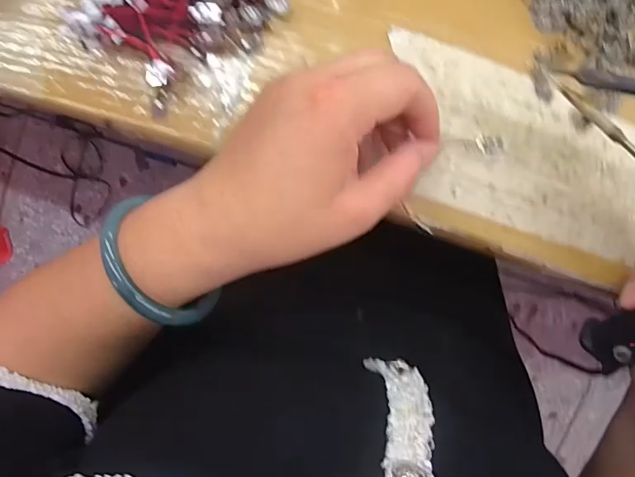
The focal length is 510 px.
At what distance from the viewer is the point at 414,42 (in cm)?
26.0

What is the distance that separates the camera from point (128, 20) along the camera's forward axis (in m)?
0.236

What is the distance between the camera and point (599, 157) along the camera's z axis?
0.866 feet

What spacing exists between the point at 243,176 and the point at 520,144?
156 millimetres

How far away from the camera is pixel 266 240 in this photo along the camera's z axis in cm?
21.2

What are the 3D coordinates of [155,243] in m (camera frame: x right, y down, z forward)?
(-0.072, 0.002, 0.220)

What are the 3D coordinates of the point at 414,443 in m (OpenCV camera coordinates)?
(0.041, 0.089, 0.205)

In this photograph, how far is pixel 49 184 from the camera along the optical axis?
1.066 m

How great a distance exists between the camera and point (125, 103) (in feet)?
0.873

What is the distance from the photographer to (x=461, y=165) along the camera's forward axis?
266mm

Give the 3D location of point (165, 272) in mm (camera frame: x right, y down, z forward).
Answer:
(-68, 15, 222)

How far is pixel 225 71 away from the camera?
26.3cm

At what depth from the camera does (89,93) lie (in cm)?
26.6
